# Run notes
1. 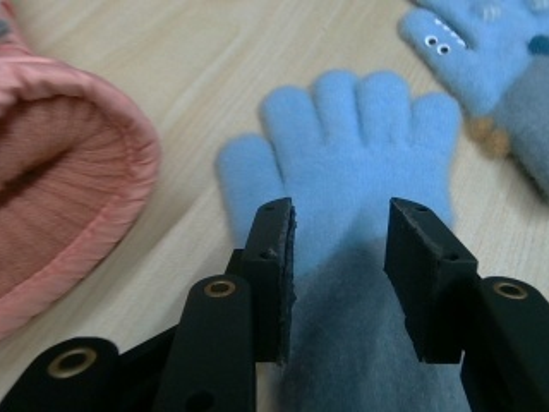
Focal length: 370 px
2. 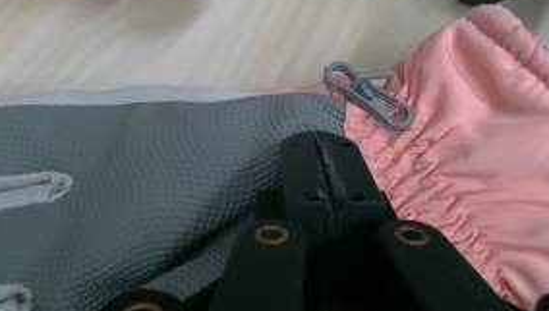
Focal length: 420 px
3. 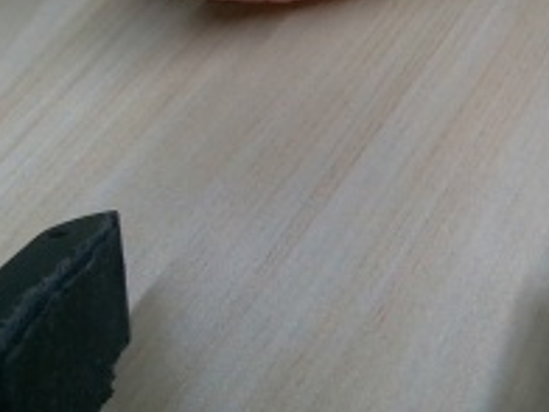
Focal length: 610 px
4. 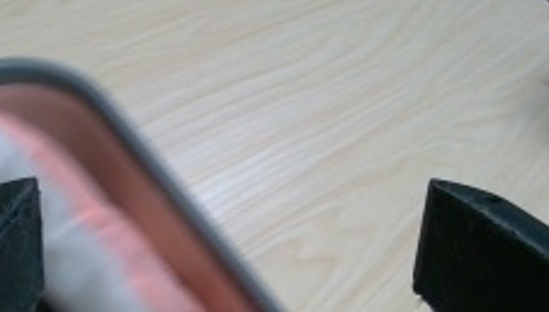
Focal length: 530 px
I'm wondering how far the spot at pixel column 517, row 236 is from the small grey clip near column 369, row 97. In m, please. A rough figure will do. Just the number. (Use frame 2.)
0.06
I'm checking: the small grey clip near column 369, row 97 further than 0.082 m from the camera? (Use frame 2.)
Yes.
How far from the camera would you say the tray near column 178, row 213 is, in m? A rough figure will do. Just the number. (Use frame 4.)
0.19
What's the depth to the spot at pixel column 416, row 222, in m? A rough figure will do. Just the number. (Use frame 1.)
0.08
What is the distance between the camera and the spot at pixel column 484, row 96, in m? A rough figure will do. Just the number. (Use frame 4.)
0.47
